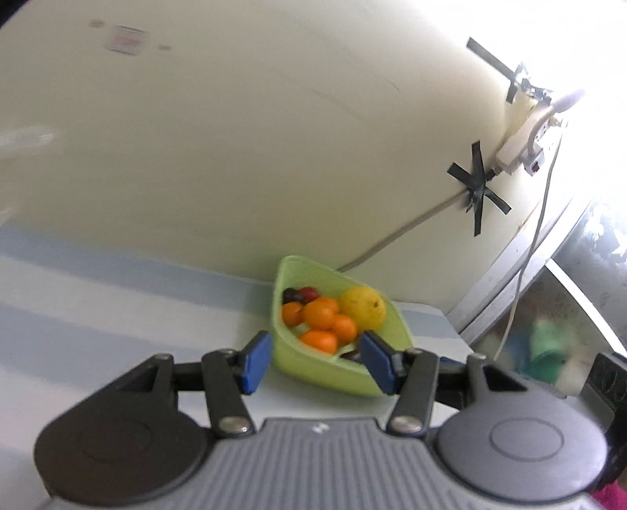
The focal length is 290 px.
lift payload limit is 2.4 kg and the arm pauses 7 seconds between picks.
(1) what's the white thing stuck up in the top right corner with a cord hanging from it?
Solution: it looks like a white power strip with something plugged into it.
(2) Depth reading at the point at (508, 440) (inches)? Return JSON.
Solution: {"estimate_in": 1.8}
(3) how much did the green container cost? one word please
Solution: unknown
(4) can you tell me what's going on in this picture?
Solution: a gripper with blue-tipped fingers is facing a light green container of fruit on a striped cloth, with a pale wall and a taped-up cable behind it.
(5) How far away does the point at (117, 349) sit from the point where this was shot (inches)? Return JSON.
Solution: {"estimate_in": 7.6}
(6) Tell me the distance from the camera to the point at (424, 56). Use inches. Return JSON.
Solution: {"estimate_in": 9.8}
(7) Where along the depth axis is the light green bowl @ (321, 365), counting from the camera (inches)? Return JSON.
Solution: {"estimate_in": 9.8}
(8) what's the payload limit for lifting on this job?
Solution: the payload limit is 2.4 kg.
